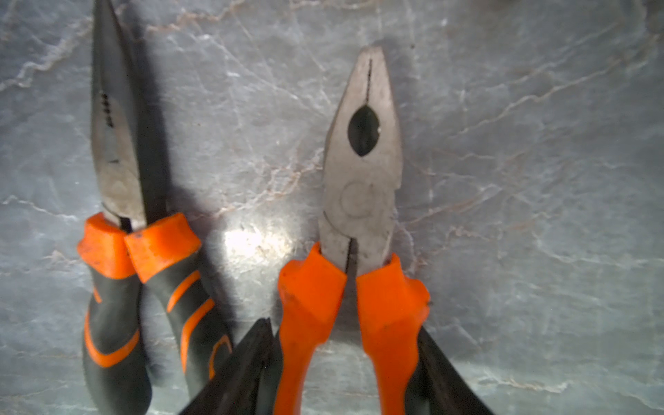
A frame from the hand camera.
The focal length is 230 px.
- What is the two-direction offset between the gripper axis and the pliers near [139, 247]?
[a] right: 2.6 inches, up: 1.6 inches
[b] left: 2.6 inches, down: 1.6 inches
[c] left: 2.6 inches, up: 1.6 inches
[d] right: 2.6 inches, down: 1.6 inches
- c
- How far away from the viewer does the pliers near [139, 247] sit?
[a] 1.9 inches
[b] 3.1 inches
- b
